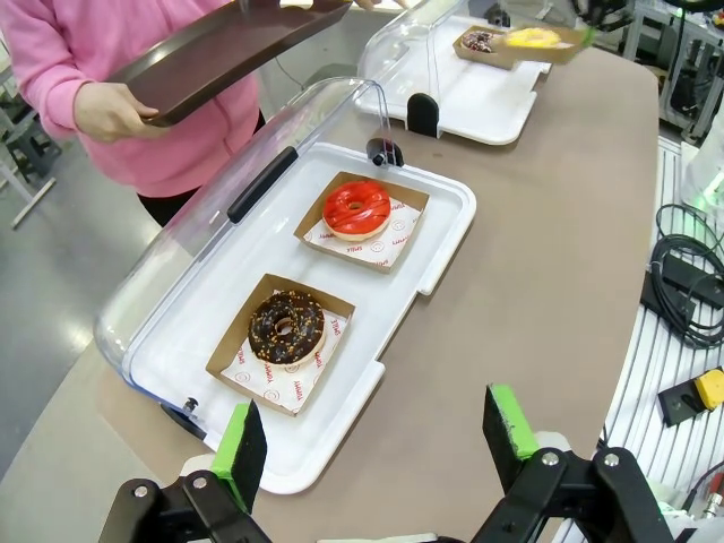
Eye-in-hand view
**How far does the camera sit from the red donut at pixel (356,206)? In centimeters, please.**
The red donut at pixel (356,206) lies at roughly 54.4 cm from the camera.

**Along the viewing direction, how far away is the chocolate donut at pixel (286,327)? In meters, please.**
Along the camera's viewing axis, the chocolate donut at pixel (286,327) is 0.460 m out.

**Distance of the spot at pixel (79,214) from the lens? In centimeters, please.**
The distance from the camera to the spot at pixel (79,214) is 211.5 cm.

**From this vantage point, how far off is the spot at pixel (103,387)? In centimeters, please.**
Along the camera's viewing axis, the spot at pixel (103,387) is 48.5 cm out.

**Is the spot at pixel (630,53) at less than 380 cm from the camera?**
yes

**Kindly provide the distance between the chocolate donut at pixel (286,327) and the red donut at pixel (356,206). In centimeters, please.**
Taking depth into account, the chocolate donut at pixel (286,327) and the red donut at pixel (356,206) are 19.1 cm apart.

